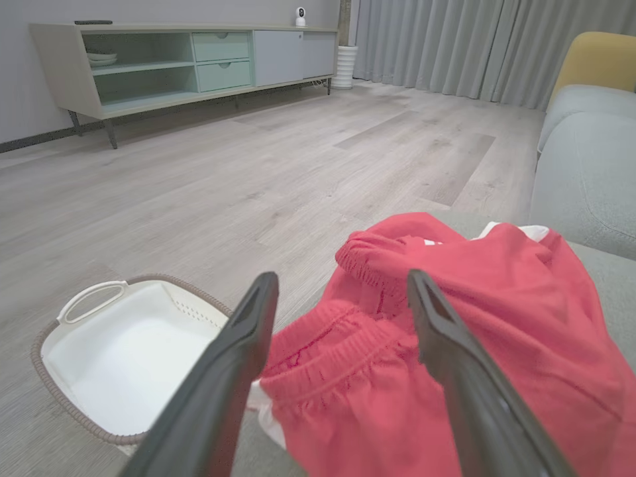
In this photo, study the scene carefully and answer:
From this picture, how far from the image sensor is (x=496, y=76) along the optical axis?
10.120 ft

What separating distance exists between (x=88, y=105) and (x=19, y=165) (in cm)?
38.4

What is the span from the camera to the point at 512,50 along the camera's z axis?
9.615 ft

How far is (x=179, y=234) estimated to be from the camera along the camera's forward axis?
40.13 inches

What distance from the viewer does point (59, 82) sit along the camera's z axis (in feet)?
5.020

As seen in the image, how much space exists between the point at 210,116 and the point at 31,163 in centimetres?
101.0

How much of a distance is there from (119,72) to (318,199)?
1.208 m

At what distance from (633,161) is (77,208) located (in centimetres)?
158.3

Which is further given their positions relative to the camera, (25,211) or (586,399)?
(25,211)

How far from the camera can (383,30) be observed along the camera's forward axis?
3453 millimetres

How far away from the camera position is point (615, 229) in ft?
1.547

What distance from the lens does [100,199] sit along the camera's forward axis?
1186 millimetres

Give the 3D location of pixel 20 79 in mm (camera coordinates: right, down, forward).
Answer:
(-1328, -713, 1493)

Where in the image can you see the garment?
(487, 345)

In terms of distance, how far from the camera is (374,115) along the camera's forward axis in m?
2.389

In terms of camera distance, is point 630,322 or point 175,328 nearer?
point 630,322

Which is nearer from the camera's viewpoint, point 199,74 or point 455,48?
point 199,74

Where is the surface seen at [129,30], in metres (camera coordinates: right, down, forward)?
(-0.827, -0.917, 1.479)
